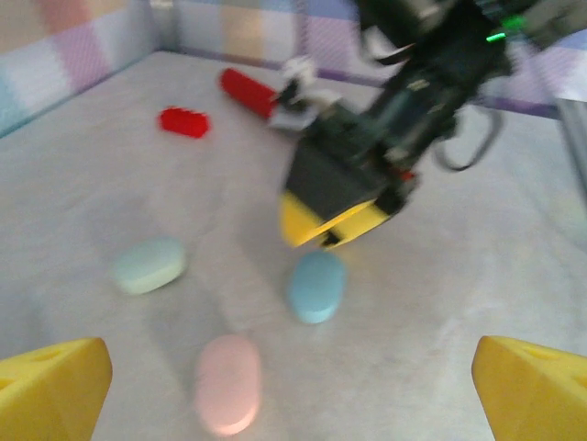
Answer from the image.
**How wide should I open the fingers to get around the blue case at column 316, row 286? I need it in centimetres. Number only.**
4.3

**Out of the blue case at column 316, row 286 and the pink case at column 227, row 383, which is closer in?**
pink case

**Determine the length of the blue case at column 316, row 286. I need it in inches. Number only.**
2.4

